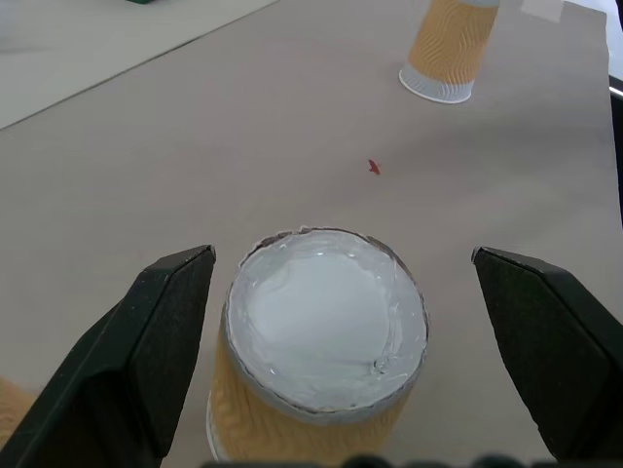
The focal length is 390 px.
I'm trying to figure out if the spot at column 552, row 206 or the spot at column 582, row 313 is closer to the camera. Which? Answer in a sentence. Answer: That's the spot at column 582, row 313.
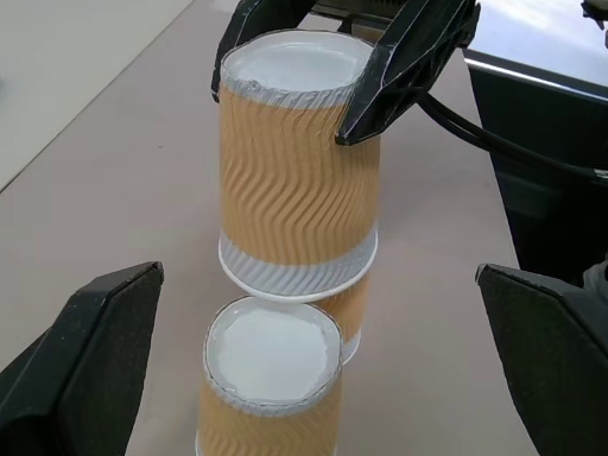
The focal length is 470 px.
I'm trying to figure out if the spot at column 30, row 283 or the spot at column 67, row 435 is closer to the camera. Which? Answer in a sentence. Answer: That's the spot at column 67, row 435.
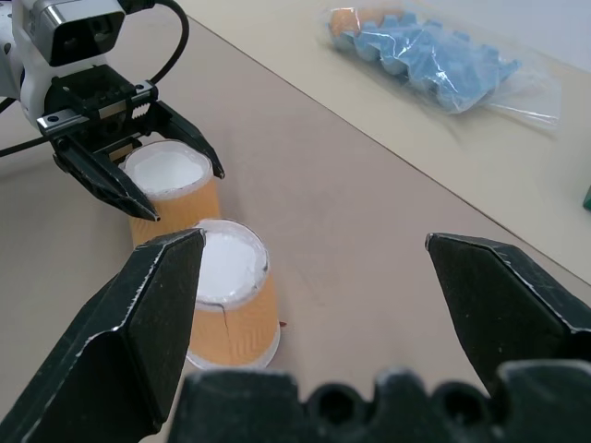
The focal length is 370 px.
I'm trying to figure out if the spot at column 173, row 274 or the spot at column 223, row 67 is closer to the camera. Which? Answer in a sentence. Answer: That's the spot at column 173, row 274.
